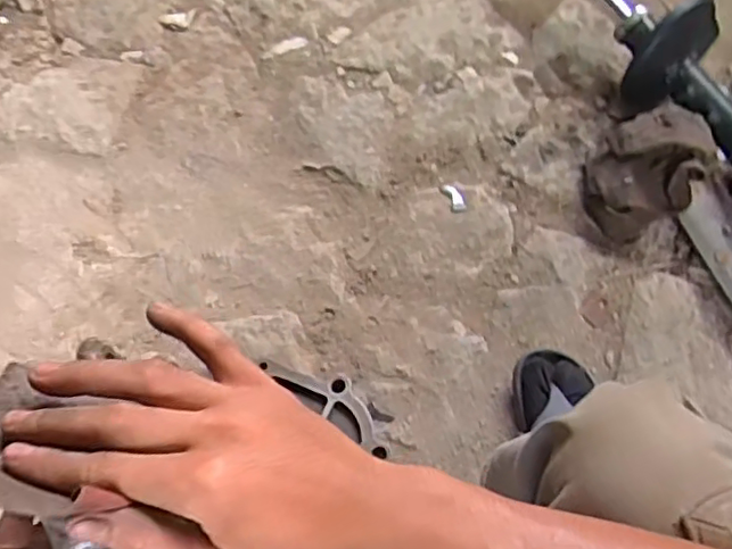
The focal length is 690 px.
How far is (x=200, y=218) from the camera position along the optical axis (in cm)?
96.8

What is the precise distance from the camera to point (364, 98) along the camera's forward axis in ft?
3.407

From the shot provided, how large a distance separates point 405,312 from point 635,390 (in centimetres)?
54.5

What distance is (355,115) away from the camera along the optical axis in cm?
102.2

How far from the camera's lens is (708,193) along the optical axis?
0.895m

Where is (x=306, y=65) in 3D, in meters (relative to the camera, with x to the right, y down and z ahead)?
(-0.089, -0.312, 1.078)

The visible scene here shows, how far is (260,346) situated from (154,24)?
1.876ft

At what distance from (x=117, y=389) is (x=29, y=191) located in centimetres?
83.5

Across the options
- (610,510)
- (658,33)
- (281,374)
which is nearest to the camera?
(610,510)

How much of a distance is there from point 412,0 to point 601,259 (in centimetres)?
50.6

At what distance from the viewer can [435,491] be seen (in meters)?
0.285

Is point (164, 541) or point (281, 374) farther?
point (281, 374)

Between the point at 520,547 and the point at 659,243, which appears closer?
the point at 520,547

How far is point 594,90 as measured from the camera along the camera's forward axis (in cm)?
102.4

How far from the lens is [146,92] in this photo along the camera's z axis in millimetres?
1060

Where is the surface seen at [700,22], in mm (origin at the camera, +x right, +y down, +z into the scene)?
(432, -323, 916)

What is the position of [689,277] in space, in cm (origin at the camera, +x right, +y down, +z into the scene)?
(42.6, 0.7, 90.3)

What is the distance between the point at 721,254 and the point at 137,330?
765 mm

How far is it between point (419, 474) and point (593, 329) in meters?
0.657

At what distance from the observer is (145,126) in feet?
3.394

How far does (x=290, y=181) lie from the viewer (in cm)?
100.5

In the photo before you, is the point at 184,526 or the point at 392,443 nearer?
the point at 184,526

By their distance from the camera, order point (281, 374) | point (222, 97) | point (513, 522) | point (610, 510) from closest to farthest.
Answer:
point (513, 522), point (610, 510), point (281, 374), point (222, 97)
